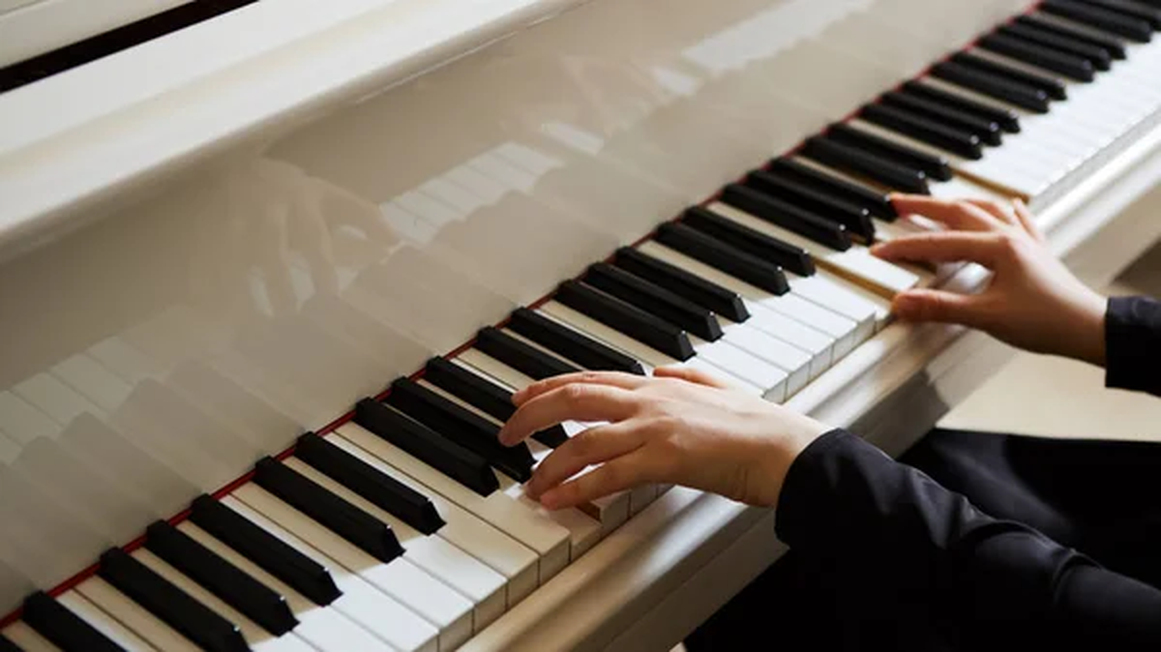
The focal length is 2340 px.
[request] What's the camera's distance to the white key at <476, 503> (millimetres)?
[reply] Estimated at 1214 mm.
[request] How much length does the white key at <476, 503> have (millimetres)?
[reply] close to 134 mm
[request] How long is the black key at <221, 577> please (millimetres)?
[reply] It's 86 mm long.
